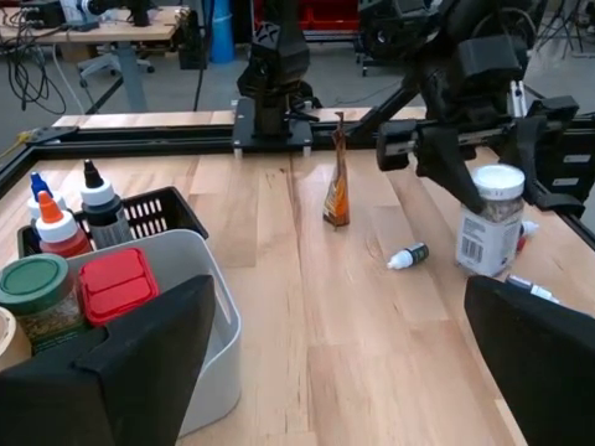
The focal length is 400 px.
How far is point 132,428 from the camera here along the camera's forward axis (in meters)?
0.068

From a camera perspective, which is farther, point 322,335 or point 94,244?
point 94,244

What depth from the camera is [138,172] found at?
0.589 metres

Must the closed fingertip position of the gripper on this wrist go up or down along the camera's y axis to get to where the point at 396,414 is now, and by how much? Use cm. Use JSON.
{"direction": "down", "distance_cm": 12.1}

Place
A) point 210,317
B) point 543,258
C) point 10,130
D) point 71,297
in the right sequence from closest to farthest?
point 210,317, point 71,297, point 543,258, point 10,130

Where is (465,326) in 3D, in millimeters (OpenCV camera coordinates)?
(152, 94, 357)

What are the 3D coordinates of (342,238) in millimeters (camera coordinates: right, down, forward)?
(52, 18, 461)

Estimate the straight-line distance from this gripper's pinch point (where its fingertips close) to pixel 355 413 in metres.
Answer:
0.221

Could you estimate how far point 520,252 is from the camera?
439 mm

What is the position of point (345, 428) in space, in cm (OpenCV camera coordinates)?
(3.4, 14.7, 28.4)

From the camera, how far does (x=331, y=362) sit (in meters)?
0.328

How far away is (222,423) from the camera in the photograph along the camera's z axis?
0.287 metres

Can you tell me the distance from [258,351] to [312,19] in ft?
14.136

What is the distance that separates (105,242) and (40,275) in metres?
0.130

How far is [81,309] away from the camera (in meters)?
0.272

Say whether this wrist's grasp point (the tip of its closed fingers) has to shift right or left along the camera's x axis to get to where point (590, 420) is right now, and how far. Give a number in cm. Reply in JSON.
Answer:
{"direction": "right", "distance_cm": 3.7}

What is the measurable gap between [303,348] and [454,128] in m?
0.238

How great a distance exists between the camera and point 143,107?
2321 millimetres

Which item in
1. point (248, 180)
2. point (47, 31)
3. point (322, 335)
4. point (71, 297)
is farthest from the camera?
point (47, 31)

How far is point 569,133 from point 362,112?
35.3cm

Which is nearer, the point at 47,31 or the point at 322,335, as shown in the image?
the point at 322,335

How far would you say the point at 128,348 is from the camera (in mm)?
67

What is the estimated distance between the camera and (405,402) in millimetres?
299

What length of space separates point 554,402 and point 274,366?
0.897 ft

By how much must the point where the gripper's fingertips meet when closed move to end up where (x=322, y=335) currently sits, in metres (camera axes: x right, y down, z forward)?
(0.010, 0.078, 0.241)

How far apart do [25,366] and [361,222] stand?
44.0 centimetres

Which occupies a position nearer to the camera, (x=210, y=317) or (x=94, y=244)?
(x=210, y=317)
